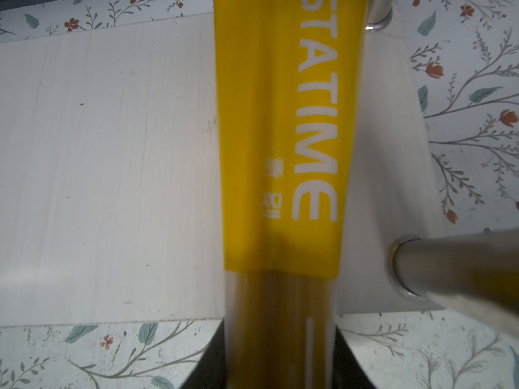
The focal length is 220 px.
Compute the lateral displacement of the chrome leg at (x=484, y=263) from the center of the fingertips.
61 mm right.
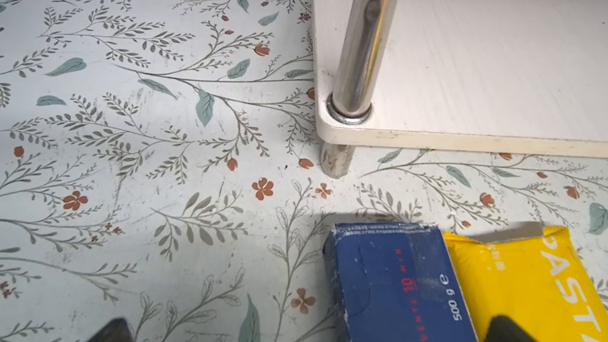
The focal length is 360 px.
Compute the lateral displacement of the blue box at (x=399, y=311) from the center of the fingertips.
50 mm right.
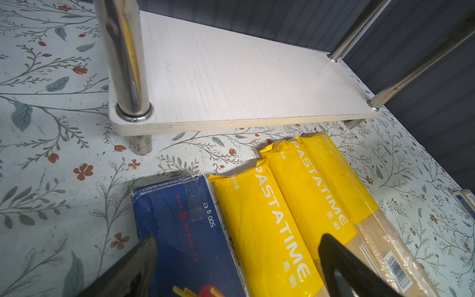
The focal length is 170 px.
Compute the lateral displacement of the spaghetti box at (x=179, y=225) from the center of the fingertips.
50 mm left.
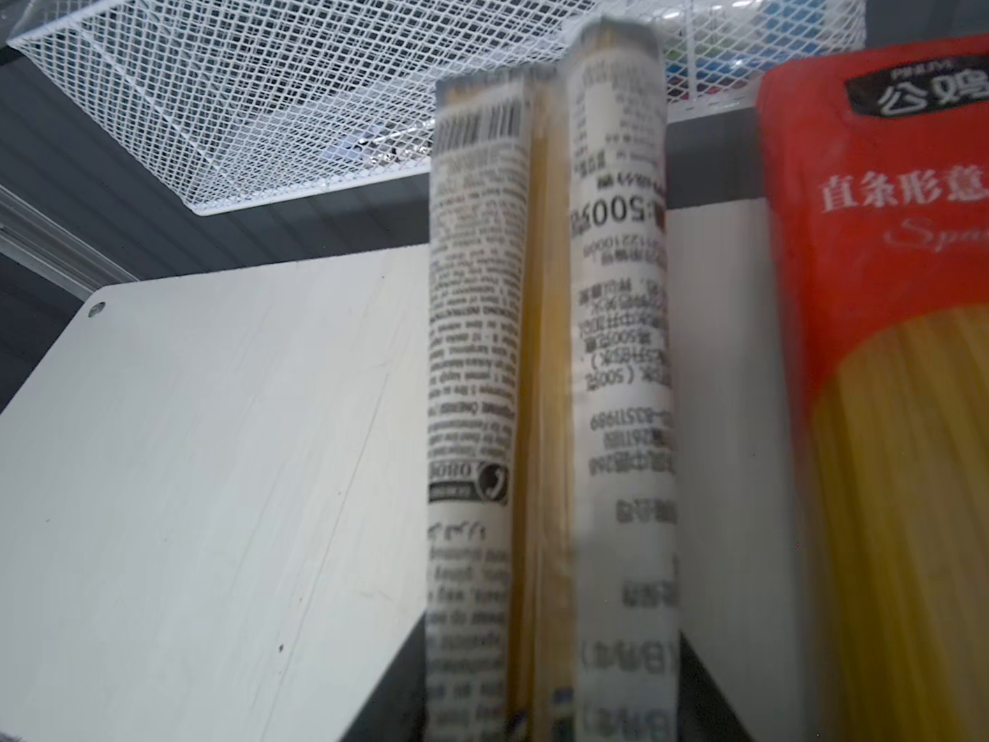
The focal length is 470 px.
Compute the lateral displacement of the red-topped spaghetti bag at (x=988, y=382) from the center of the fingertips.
87 mm right.
